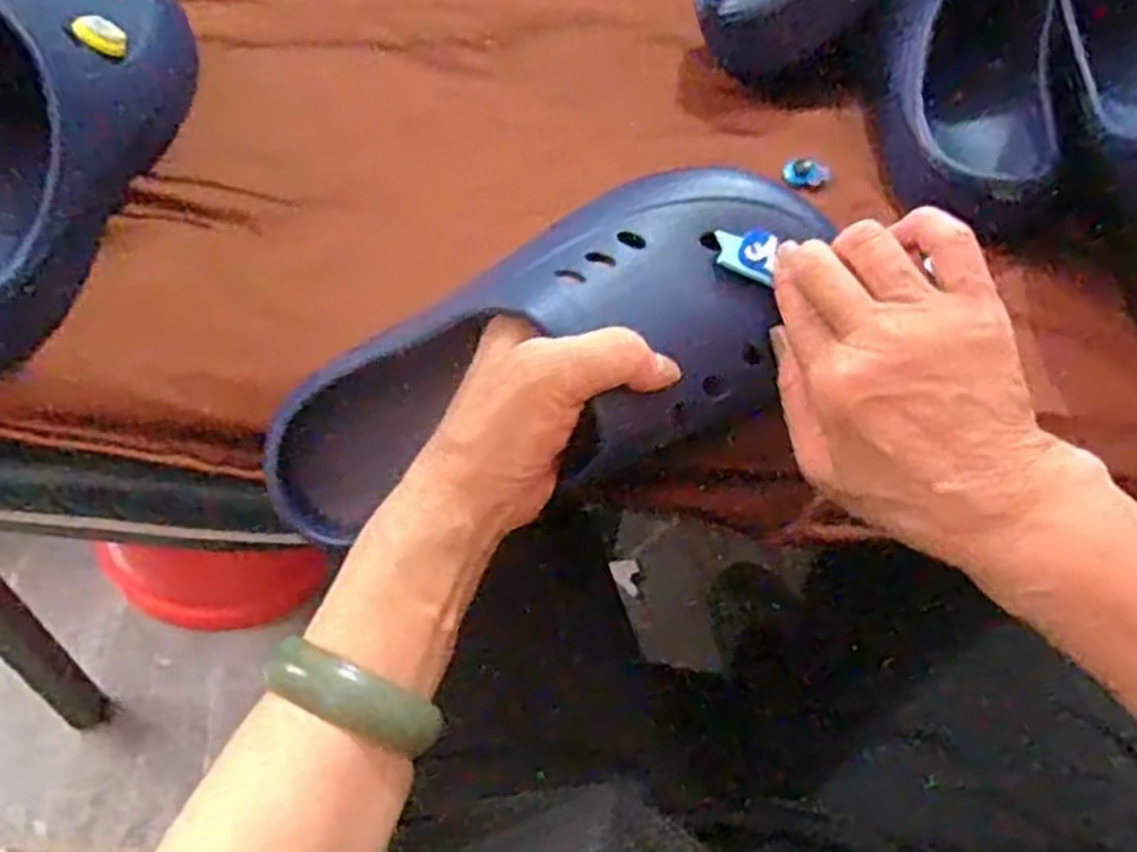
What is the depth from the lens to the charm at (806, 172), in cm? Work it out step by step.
Edges: (781, 170), (831, 177)
True size across the view ≈ 2.8 cm
Apparent size = √((831 - 781)² + (177 - 170)²) = 50 px
Focal length ≈ 890 px
Depth = focal length × true size / apparent size = 890 × 2.8 / 50 = 49.8 cm
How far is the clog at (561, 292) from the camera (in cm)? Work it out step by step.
Edges: (264, 476), (836, 230)
True size across the view ≈ 25.7 cm
Apparent size = √((836 - 264)² + (476 - 230)²) = 623 px
Depth = focal length × true size / apparent size = 890 × 25.7 / 623 = 36.7 cm
